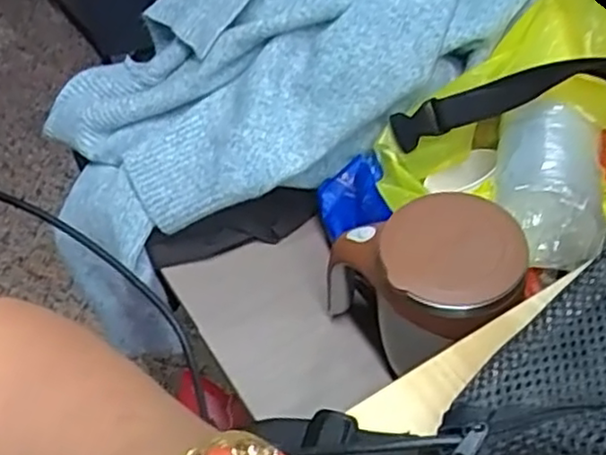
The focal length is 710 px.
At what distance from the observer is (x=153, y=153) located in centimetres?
58.5

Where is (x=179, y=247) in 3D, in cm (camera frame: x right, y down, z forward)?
(-10.5, 1.7, 60.8)

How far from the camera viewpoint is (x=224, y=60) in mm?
578

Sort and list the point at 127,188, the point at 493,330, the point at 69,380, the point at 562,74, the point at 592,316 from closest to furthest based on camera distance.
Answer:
the point at 69,380 → the point at 592,316 → the point at 493,330 → the point at 562,74 → the point at 127,188

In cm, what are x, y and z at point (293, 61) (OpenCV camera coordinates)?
(-0.8, -13.3, 56.9)

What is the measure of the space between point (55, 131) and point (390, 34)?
338mm

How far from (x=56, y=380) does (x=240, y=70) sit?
1.316 feet

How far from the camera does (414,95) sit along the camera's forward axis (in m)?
0.545

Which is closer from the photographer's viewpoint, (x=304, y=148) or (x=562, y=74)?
(x=562, y=74)

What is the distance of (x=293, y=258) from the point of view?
24.16 inches

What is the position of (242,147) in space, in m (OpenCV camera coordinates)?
(-0.047, -0.062, 0.549)

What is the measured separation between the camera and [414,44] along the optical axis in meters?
0.537

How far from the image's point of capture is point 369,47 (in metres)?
0.535

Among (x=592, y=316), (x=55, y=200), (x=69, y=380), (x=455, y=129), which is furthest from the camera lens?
(x=55, y=200)

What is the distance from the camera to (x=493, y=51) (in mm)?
553

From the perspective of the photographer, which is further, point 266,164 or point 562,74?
point 266,164

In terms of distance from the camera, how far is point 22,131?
1516mm

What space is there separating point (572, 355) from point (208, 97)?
0.398 metres

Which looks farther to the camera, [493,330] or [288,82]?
[288,82]

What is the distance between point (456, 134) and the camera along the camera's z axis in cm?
54.0

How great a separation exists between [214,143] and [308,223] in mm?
110

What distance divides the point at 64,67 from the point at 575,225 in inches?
56.03

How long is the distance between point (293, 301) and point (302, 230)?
2.92 inches
